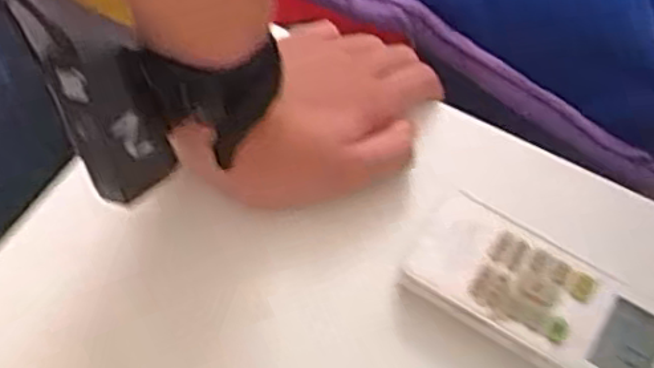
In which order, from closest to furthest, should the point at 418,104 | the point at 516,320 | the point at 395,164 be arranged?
the point at 516,320, the point at 395,164, the point at 418,104

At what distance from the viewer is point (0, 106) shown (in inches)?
23.63

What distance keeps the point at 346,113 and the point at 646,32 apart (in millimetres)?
202

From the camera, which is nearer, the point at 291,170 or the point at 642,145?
the point at 291,170

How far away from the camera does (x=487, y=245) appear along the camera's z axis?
0.373 m

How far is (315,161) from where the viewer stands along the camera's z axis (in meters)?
0.383

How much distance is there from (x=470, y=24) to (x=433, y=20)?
0.070ft

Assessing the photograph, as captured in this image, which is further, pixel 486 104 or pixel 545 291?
pixel 486 104

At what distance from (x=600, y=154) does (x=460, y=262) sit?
0.147 meters

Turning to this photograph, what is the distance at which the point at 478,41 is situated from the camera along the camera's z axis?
0.467 metres

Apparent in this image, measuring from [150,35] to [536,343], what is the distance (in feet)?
0.677

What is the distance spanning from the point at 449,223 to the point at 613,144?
138 mm

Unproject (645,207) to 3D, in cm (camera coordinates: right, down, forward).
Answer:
(16.1, 1.2, 41.5)

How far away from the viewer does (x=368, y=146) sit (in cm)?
38.8

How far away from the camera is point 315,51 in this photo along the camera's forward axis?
0.406 m

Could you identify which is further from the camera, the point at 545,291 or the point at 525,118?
the point at 525,118

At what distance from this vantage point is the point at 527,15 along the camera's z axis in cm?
47.2

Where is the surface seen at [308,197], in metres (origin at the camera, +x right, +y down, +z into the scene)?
(-0.009, 0.006, 0.382)

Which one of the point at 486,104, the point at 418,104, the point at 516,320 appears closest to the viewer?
the point at 516,320

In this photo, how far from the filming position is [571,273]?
365 millimetres

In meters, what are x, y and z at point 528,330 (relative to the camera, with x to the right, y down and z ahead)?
(0.087, 0.063, 0.351)

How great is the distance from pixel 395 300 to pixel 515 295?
53mm

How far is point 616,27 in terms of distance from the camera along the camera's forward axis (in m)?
0.476
